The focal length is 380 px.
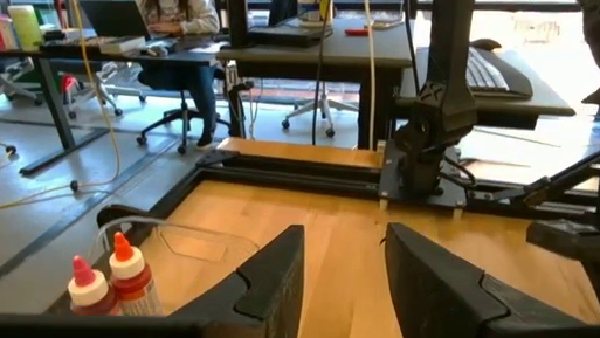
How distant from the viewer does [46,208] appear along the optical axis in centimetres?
194.0

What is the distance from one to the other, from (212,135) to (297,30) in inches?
67.89

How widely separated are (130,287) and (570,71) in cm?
305.1

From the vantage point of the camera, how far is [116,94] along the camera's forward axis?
3.215 meters

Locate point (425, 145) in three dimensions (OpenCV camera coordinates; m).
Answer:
(0.170, -0.032, 0.516)

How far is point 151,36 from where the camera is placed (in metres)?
1.958

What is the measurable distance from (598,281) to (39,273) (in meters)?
1.824

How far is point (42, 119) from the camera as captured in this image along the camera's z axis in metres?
2.953

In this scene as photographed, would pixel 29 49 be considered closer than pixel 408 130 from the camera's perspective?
No

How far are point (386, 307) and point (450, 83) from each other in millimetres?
285

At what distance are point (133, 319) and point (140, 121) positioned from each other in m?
3.162

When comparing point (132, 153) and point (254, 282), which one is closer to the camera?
point (254, 282)

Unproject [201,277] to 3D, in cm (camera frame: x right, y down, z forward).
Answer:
(-11.7, 12.9, 44.9)

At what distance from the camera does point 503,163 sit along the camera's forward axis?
64.8 cm

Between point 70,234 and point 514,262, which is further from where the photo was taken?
point 70,234

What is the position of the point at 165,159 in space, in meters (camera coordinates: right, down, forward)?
(-0.852, -0.059, 2.399)

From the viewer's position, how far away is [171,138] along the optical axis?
2.667 m

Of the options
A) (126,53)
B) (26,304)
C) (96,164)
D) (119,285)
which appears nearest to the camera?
(119,285)

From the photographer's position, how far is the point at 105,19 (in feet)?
6.173

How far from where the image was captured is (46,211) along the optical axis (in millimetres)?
1920

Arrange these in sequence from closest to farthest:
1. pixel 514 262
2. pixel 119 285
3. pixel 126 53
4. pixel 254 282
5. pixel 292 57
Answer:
pixel 254 282 → pixel 119 285 → pixel 514 262 → pixel 292 57 → pixel 126 53

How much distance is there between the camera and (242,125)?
6.876 feet

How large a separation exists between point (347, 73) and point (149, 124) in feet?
7.953
